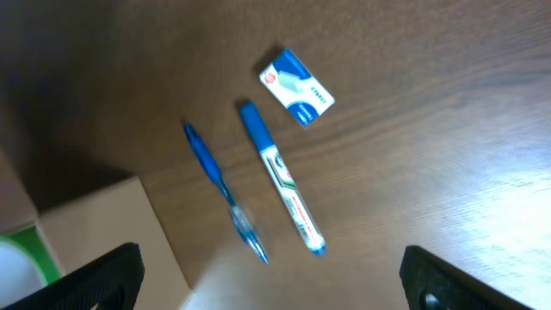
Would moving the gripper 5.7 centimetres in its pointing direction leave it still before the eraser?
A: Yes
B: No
A
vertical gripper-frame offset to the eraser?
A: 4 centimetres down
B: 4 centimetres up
B
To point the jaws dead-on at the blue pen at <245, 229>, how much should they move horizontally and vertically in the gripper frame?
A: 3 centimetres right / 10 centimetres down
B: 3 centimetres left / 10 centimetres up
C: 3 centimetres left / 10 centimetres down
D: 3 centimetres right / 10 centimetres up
C
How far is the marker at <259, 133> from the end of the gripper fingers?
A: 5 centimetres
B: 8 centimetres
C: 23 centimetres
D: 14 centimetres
D
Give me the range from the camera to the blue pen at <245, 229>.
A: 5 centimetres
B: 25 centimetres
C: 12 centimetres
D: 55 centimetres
B
